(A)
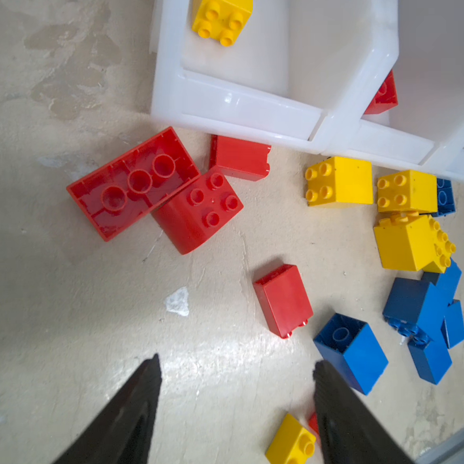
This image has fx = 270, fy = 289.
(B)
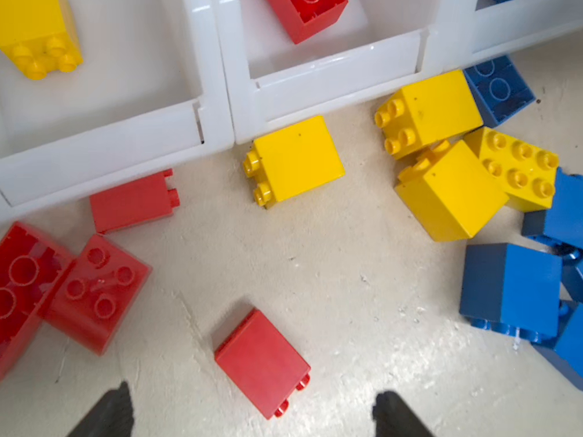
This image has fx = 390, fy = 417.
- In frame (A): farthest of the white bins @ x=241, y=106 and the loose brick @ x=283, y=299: loose brick
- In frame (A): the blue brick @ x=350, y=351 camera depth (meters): 0.190
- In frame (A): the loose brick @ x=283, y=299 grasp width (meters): 0.034
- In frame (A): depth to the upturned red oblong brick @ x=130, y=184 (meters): 0.145
